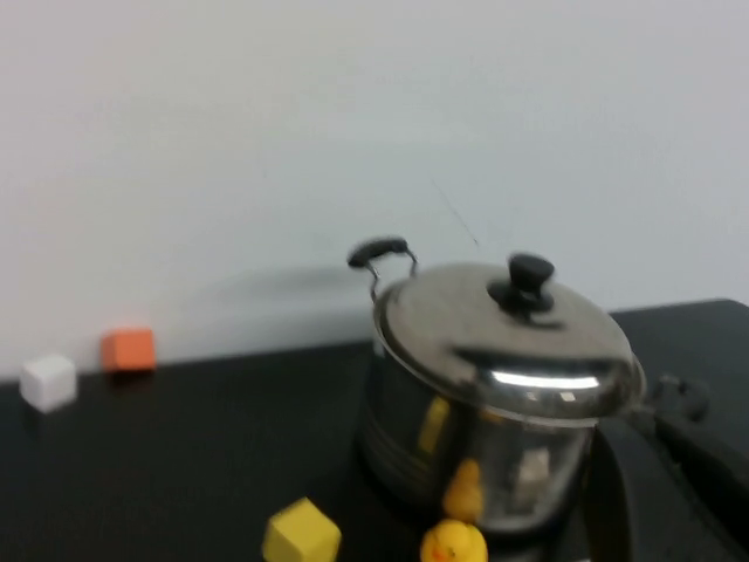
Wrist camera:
Which of the lid or the yellow cube @ (300, 535) could be slid right, as the camera sees it, without getting any closer to the other?
(A) the yellow cube (B) the lid
-> (B) the lid
Is a small rightward camera yaw a good way to centre the lid?
(A) no (B) yes
-> (B) yes
Trimming the image upward from its lower edge, which of the yellow cube @ (300, 535) or the lid is the first to be trimmed off?
(A) the lid (B) the yellow cube
-> (B) the yellow cube
In a depth map coloured red for near and blue for far, would the yellow cube @ (300, 535) be redder than the pot handle?
(A) no (B) yes
-> (B) yes
If both were the same real size, which would look bigger in the photo: the pot handle or the yellow cube @ (300, 535)?
(A) the pot handle (B) the yellow cube
-> (B) the yellow cube
